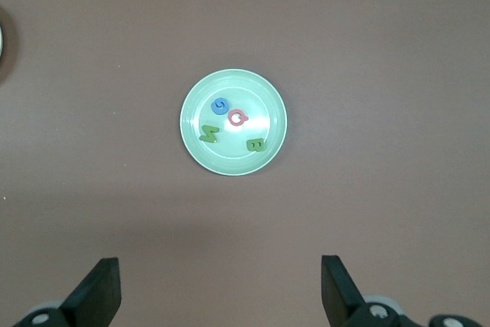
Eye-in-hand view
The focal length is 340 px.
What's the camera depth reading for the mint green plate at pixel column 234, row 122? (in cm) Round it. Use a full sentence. The distance between the lens and the mint green plate at pixel column 234, row 122 is 65cm.
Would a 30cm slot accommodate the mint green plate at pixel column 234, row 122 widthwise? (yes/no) Yes.
